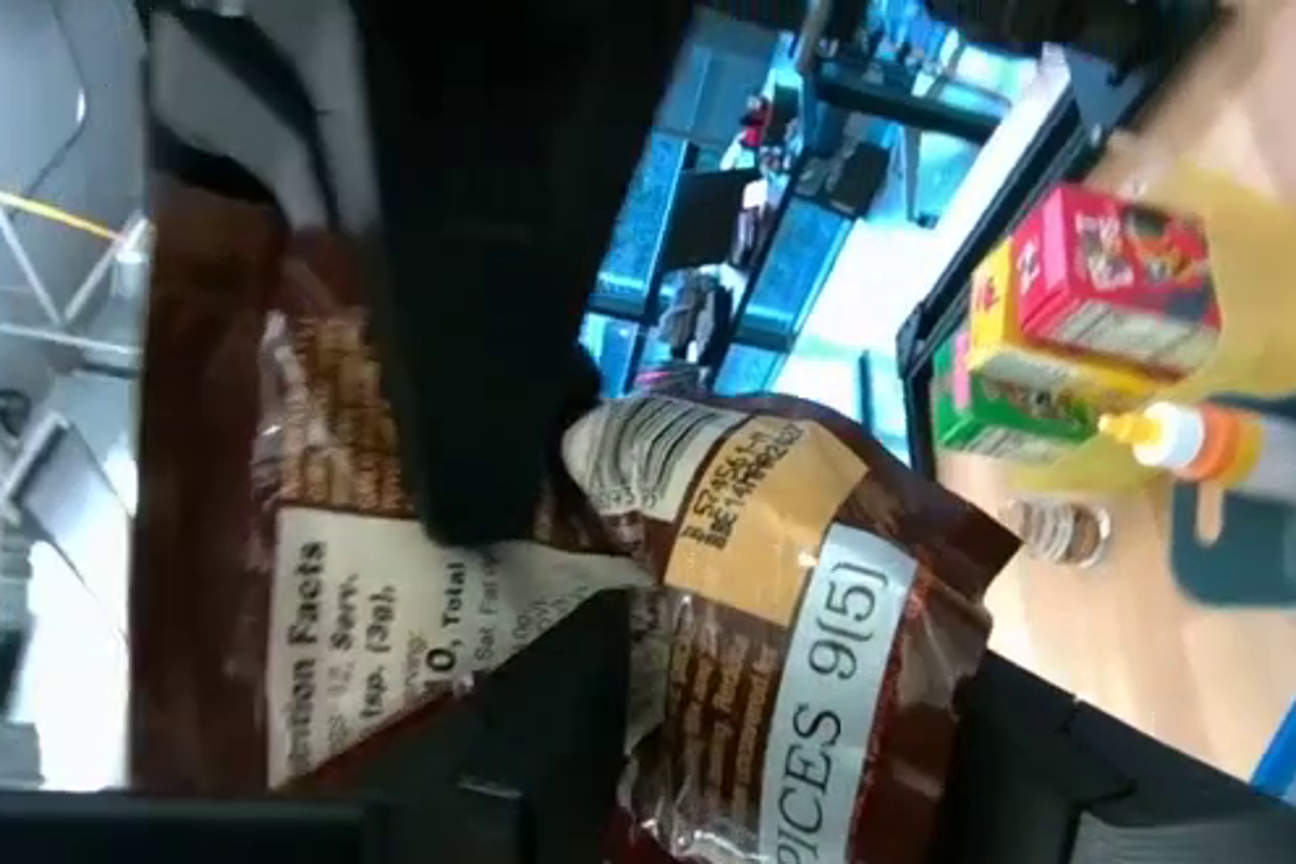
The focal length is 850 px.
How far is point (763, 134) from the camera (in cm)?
214.1
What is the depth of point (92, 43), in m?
3.050
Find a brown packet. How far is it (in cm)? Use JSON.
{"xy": [823, 561], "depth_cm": 8.2}
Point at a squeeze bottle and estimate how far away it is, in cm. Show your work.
Pixel: (1276, 459)
Endpoints: (1227, 485), (1243, 411)
Size in pixels = √((1243 − 1227)² + (485 − 411)²) = 76 px
Real size ≈ 3.3 cm
Distance from the camera = focal length × real size ÷ size in pixels = 850 × 3.3 ÷ 76 = 36.9 cm
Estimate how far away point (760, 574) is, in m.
0.084
